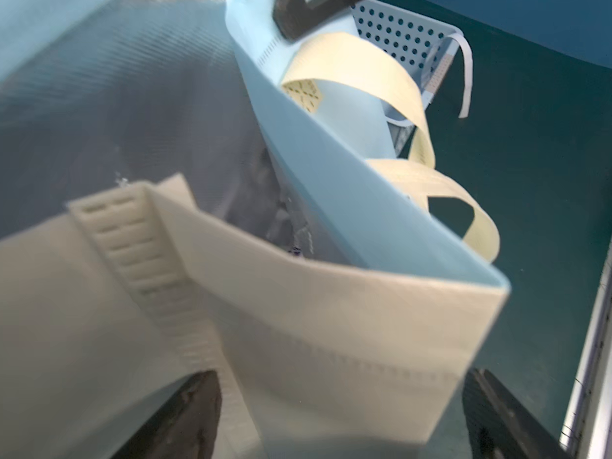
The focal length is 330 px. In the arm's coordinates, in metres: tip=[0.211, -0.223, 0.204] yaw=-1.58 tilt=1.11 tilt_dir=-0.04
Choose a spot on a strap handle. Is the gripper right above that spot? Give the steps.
Strap handle: pixel (337, 58)
Where the gripper would land: (326, 426)
Gap right in the image ≈ -0.004 m
Gap up in the image ≈ 0.119 m
Image right, in the arm's axes = (cos(yaw), sin(yaw)) = (cos(-1.58), sin(-1.58)) = (-0.009, -1.000)
Image up, in the arm's axes = (-sin(yaw), cos(yaw)) = (1.000, -0.009)
Move = gap right × image right + gap up × image up = -0.004 × (-0.009, -1.000) + 0.119 × (1.000, -0.009) = (0.119, 0.003) m
Goal = tip + move = (0.211, -0.223) + (0.119, 0.003) = (0.330, -0.220) m
Distance to move = √(0.119² + 0.003²) = 0.119 m
Lined up (within 0.02 m)? 0.119 ≥ 0.02, so no
